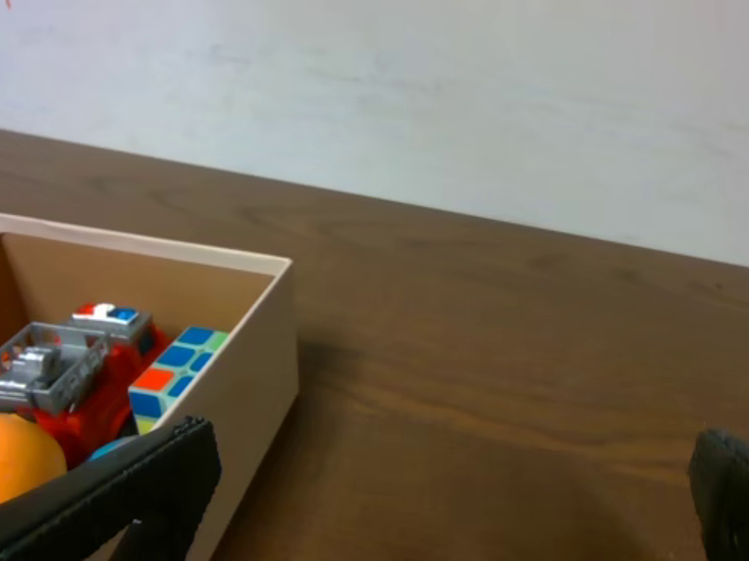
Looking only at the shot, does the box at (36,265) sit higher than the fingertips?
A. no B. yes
B

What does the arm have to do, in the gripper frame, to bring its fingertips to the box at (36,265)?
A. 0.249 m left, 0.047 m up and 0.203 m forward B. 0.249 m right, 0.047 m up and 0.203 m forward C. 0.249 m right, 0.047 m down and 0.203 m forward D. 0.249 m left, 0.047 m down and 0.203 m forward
D

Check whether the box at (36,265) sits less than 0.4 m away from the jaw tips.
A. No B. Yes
B

